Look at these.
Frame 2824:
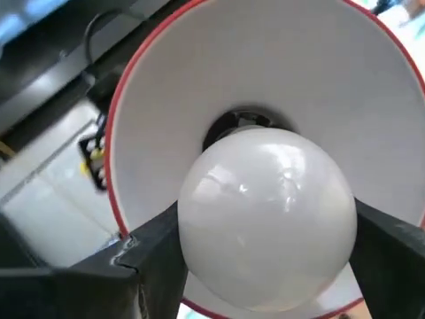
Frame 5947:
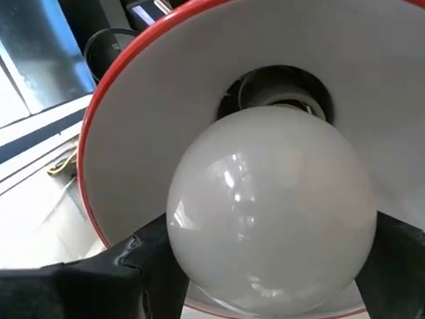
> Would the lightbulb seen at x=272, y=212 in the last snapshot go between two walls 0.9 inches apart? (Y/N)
N
